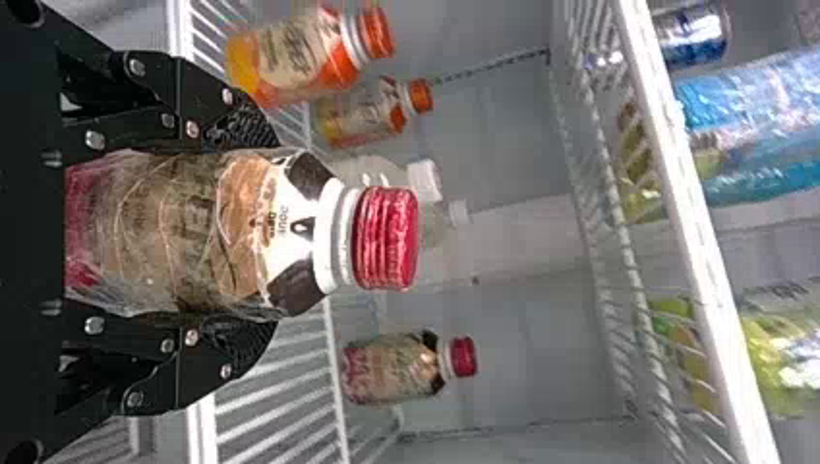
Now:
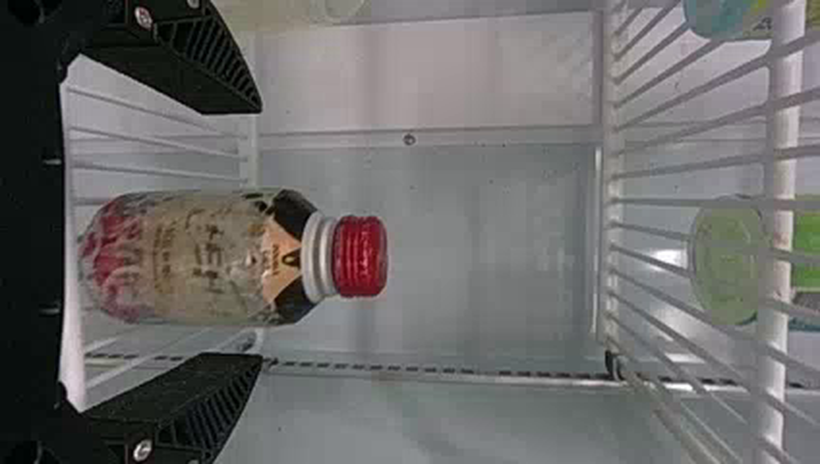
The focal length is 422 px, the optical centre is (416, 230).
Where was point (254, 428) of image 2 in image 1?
out of view
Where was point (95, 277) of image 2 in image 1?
[346, 382]
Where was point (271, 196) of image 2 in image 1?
[419, 333]
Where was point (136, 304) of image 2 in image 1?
[366, 393]
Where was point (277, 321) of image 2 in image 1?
[430, 393]
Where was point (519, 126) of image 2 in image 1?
[539, 263]
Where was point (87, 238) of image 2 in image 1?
[342, 364]
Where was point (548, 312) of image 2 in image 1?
[584, 378]
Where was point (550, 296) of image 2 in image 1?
[583, 367]
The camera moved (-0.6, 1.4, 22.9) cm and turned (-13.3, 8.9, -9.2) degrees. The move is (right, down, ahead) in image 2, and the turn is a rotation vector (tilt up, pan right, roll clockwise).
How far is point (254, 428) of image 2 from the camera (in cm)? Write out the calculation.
In image 1: out of view, so can't triangulate
Depth by eye: about 24.9 cm
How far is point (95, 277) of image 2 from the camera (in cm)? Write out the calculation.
In image 1: (346, 382)
Lens distortion: small
Without the rotation = (346, 382) rotated by (13.3, -8.9, 9.2) degrees = (266, 264)
Disparity in x = 266 - 95 = 171 px
Pixels from centre = 266 - 416 = -150 px
Depth = (focal length * move right - pixels from centre * move ahead) / disparity = (422 * (-0.6) - (-150) * 22.9) / 171 = (-253.2 - (-3435)) / 171 = 3181.8 / 171 = 18.6 cm
